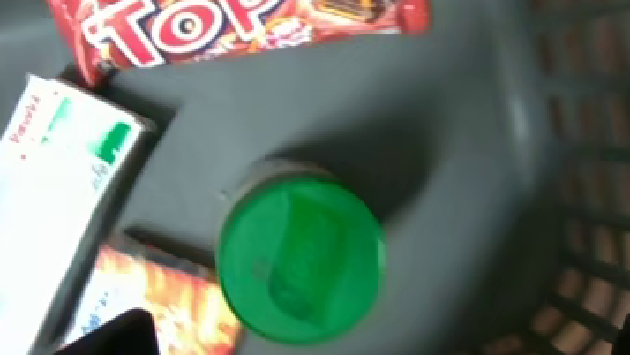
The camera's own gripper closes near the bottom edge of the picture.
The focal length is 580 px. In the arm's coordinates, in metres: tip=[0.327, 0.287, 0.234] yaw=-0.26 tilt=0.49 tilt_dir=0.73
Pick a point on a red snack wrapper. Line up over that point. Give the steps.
Red snack wrapper: at (191, 15)
Where the gripper would land: (282, 210)
Error right in the image: about -0.035 m
Error up in the image: about 0.083 m
Image right, in the arm's axes = (cos(yaw), sin(yaw)) = (cos(-0.26), sin(-0.26)) = (0.966, -0.257)
Image up, in the arm's axes = (-sin(yaw), cos(yaw)) = (0.257, 0.966)
Move = error right * image right + error up * image up = -0.035 * (0.966, -0.257) + 0.083 * (0.257, 0.966) = (-0.012, 0.089) m
Goal = tip + move = (0.327, 0.287) + (-0.012, 0.089) = (0.315, 0.376) m
Length of the move = sqrt((-0.012)^2 + 0.089^2) = 0.090 m
Lined up already (within 0.02 m)? 0.090 >= 0.02, so no
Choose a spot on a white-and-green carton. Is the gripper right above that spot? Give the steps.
White-and-green carton: at (69, 140)
Where the gripper would land: (282, 210)
Error right in the image: about -0.087 m
Error up in the image: about 0.024 m
Image right, in the arm's axes = (cos(yaw), sin(yaw)) = (cos(-0.26), sin(-0.26)) = (0.966, -0.257)
Image up, in the arm's axes = (-sin(yaw), cos(yaw)) = (0.257, 0.966)
Move = error right * image right + error up * image up = -0.087 * (0.966, -0.257) + 0.024 * (0.257, 0.966) = (-0.078, 0.046) m
Goal = tip + move = (0.327, 0.287) + (-0.078, 0.046) = (0.249, 0.333) m
Length of the move = sqrt((-0.078)^2 + 0.046^2) = 0.091 m
Lined up (within 0.02 m)? 0.091 >= 0.02, so no
